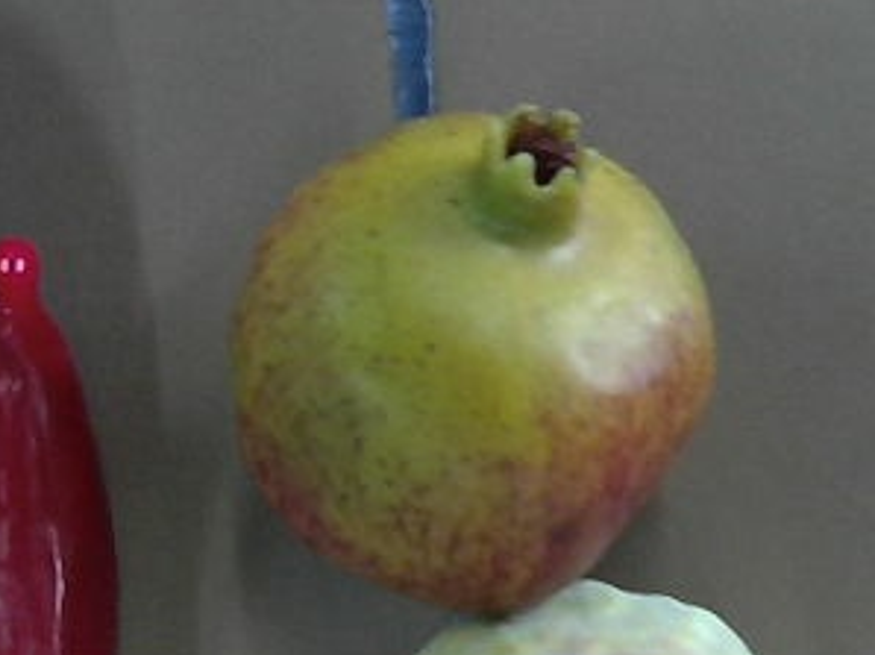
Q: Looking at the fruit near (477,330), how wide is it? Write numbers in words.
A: Three inches
